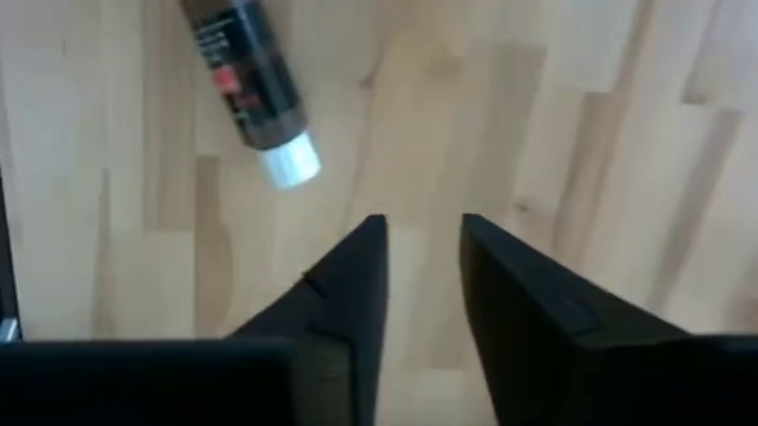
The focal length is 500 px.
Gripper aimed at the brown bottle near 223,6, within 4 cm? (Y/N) N
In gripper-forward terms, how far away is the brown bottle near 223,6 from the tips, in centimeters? 12.1 cm
